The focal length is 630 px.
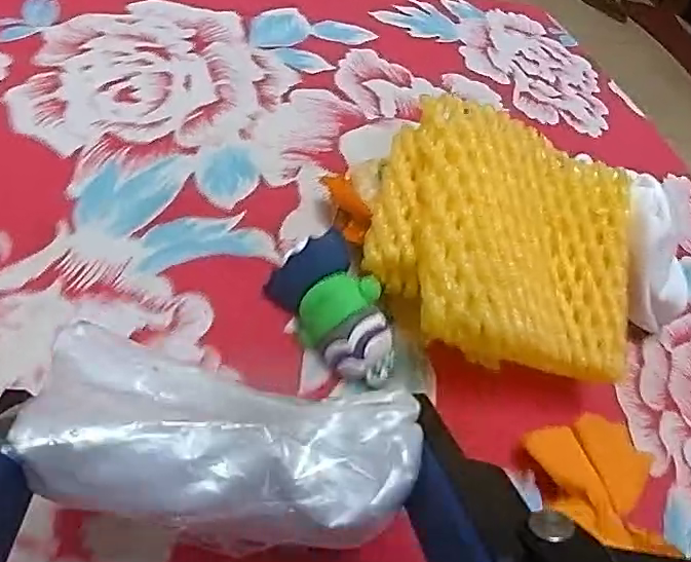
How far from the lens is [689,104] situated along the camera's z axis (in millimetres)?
1803

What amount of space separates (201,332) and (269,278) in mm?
32

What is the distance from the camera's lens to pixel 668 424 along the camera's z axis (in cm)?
21.8

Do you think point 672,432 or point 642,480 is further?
point 672,432

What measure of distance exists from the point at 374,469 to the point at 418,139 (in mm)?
119

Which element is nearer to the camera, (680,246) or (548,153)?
(548,153)

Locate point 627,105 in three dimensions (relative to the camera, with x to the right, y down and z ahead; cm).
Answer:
(18.9, -10.9, 37.4)

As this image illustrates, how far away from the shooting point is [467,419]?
19.6 cm

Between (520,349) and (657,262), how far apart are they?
76 mm

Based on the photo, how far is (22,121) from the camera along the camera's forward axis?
22.4 cm

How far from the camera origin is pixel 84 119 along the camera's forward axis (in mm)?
234

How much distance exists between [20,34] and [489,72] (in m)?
0.26

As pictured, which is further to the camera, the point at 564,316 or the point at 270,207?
the point at 270,207

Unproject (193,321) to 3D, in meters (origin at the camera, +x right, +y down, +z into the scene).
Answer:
(-0.046, 0.013, 0.190)

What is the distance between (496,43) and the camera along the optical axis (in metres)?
0.37

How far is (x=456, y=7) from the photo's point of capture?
0.39m

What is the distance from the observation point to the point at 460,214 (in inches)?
7.11

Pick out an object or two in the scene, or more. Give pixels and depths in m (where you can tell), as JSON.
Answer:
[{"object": "white cloth", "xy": [657, 268], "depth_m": 0.212}, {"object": "red flowered tablecloth", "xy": [128, 94], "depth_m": 0.250}, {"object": "crumpled clear plastic bag", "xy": [221, 469]}, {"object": "yellow foam net", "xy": [508, 258]}]
